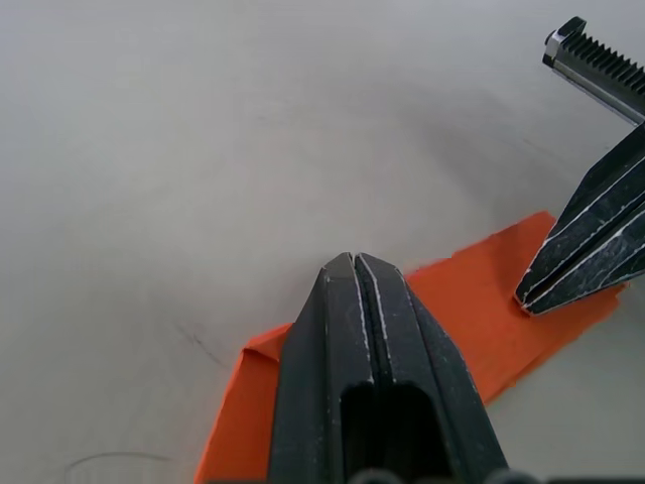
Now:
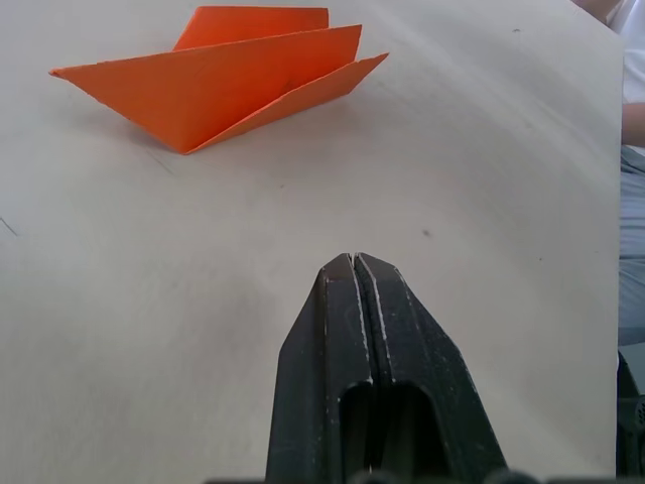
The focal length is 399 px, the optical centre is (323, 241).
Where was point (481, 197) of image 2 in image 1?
out of view
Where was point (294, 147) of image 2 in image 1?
[421, 233]
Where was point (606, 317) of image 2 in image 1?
out of view
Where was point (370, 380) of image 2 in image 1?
on the gripper
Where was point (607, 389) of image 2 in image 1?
out of view
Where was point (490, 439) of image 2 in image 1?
on the gripper
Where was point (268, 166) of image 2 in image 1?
hidden
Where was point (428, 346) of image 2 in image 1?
on the gripper
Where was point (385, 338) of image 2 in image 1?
on the gripper
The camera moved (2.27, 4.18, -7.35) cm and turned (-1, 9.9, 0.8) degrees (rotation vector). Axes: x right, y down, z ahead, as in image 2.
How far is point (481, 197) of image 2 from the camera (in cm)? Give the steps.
In image 1: out of view, so can't triangulate
Estimated depth ≈ 22.8 cm
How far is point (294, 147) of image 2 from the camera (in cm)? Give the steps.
In image 1: (421, 233)
Lens distortion: small
With the camera's turn undone = (421, 233) rotated by (1, -9.9, -0.8) degrees = (350, 225)
Shift in y = 225 − 147 = 78 px
Pixels from centre = 225 − 241 = -16 px
Depth = (focal length × move down − pixels from centre × move ahead) / shift = (399 × 4.18 − (-16) × (-7.35)) / 78 = (1667.82 − 117.6) / 78 = 1550.22 / 78 = 19.9 cm
